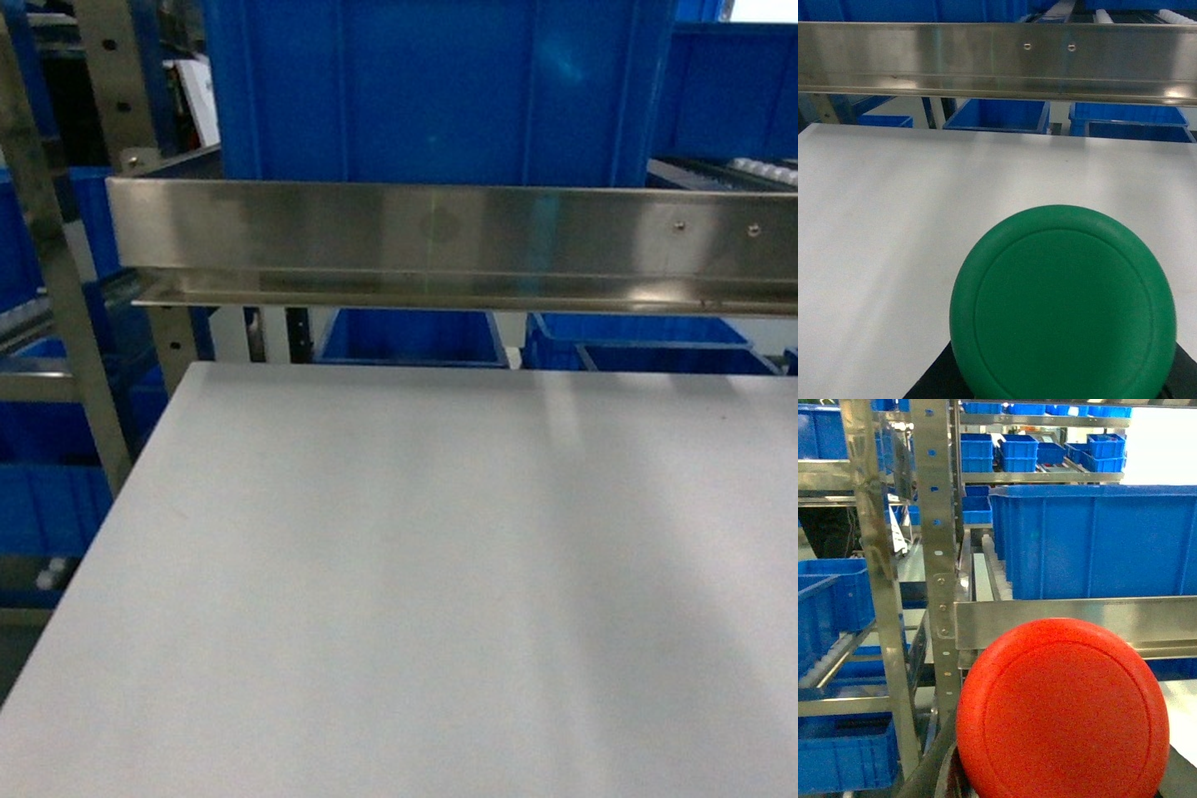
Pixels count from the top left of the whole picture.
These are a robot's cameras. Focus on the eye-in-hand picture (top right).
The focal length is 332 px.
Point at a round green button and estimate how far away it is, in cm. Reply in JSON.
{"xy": [1063, 303], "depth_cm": 6.3}
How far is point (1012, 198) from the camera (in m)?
0.430
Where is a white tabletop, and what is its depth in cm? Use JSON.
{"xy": [858, 216], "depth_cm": 42.5}
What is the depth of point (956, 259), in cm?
36.8
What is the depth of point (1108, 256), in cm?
6.5
